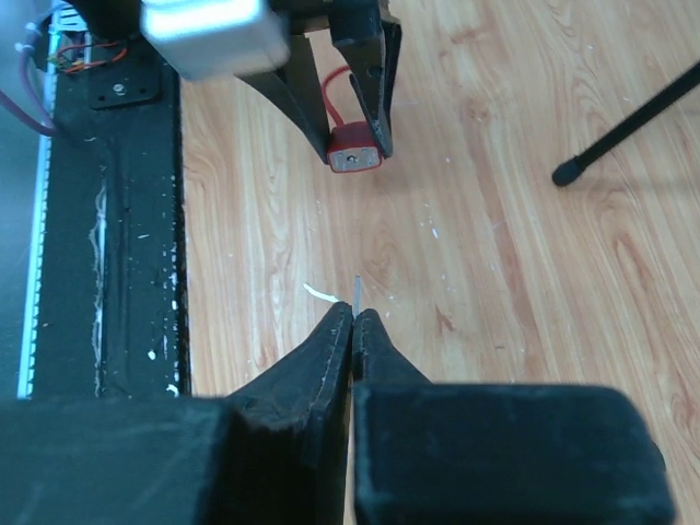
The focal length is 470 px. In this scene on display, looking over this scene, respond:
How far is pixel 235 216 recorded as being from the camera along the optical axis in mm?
415

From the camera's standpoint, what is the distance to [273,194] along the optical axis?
0.42 m

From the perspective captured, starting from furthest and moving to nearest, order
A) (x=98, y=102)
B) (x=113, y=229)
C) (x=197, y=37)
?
1. (x=98, y=102)
2. (x=113, y=229)
3. (x=197, y=37)

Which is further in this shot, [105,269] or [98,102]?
[98,102]

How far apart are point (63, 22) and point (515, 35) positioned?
1.535ft

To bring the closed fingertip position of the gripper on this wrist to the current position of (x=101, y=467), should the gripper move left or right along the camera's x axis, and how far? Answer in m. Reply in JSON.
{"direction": "left", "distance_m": 0.018}

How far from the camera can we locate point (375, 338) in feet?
0.37

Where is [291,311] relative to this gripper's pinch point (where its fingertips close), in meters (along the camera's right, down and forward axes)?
(-0.048, 0.022, 0.233)

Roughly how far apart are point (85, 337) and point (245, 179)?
185 mm

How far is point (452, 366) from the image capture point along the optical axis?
0.35 metres

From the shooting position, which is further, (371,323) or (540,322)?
(540,322)

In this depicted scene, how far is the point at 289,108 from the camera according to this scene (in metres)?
0.26

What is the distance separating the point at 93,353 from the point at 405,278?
0.26 m

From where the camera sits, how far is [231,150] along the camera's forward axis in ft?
1.43

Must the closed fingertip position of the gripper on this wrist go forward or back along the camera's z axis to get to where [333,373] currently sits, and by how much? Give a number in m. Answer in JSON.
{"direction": "back", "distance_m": 0.058}

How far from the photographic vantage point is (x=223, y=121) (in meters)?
0.45

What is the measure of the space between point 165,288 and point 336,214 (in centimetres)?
15.6

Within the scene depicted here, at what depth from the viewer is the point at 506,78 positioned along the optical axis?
0.43 metres

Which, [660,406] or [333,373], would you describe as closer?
[333,373]

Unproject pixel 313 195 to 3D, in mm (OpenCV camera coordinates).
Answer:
(-31, -59, 413)

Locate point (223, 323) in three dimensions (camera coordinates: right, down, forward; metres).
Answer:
(-0.102, 0.049, 0.386)

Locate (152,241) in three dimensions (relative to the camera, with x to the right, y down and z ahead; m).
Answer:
(-0.171, -0.019, 0.416)

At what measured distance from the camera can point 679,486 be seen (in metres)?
0.31

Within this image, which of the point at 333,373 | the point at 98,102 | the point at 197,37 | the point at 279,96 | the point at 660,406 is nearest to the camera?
the point at 333,373

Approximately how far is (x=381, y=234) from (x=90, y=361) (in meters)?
0.26

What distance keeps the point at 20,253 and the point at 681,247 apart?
561 mm

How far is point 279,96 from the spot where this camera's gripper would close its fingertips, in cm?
15.1
